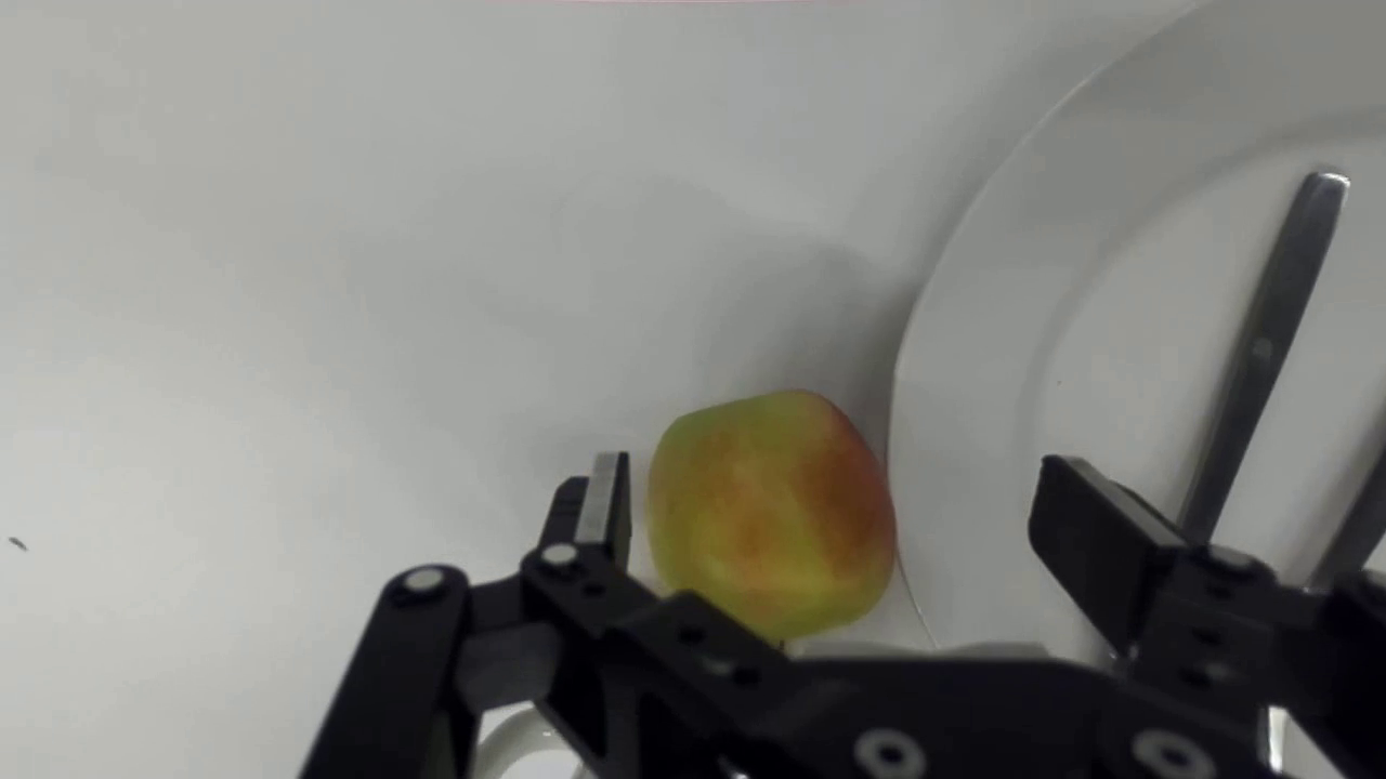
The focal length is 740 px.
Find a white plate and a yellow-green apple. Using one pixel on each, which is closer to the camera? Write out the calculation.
White plate: at (1080, 309), depth ≈ 21.6 cm
Yellow-green apple: at (767, 506), depth ≈ 18.6 cm
Comparison: 18.6 < 21.6
Answer: yellow-green apple
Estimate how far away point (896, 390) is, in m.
0.213
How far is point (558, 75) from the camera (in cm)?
22.3
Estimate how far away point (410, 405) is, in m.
0.253
